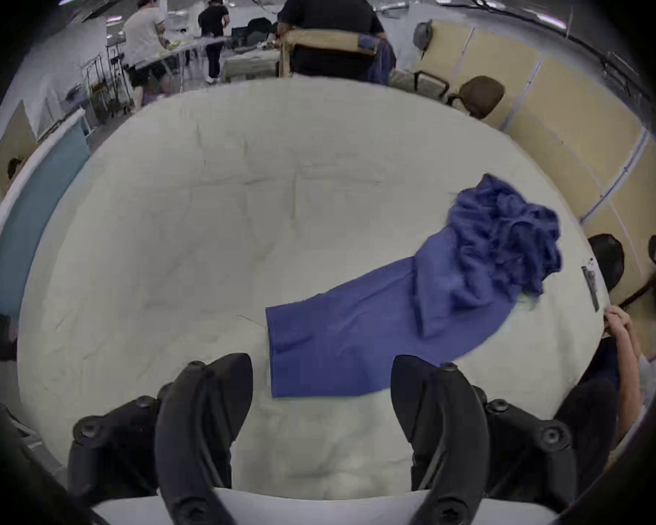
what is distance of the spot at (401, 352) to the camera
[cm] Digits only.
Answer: 17.6
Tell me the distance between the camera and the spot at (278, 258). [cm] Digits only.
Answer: 20.9
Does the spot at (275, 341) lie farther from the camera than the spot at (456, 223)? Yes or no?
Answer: no
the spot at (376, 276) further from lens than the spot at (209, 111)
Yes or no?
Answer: no
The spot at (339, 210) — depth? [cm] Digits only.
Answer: 25.0
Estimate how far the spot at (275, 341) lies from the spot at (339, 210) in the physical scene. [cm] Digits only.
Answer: 16.7
